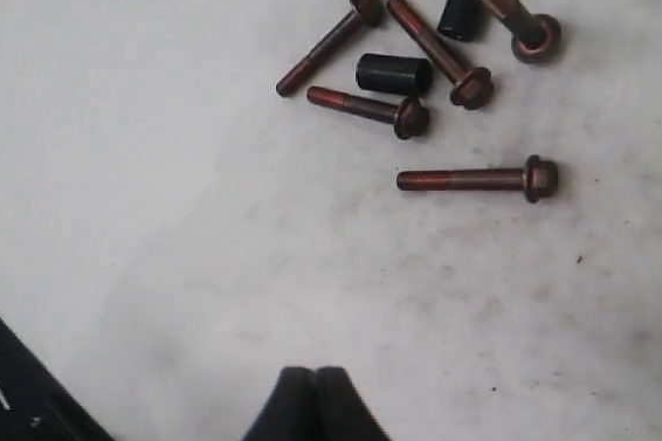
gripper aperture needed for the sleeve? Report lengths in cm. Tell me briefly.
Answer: That'd be about 1.7 centimeters.
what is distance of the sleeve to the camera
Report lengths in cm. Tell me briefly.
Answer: Maybe 27.3 centimeters.
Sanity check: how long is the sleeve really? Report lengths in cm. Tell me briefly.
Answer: I make the sleeve about 3.8 centimeters.
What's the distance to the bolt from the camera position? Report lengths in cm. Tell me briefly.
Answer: I'd estimate 25.6 centimeters.
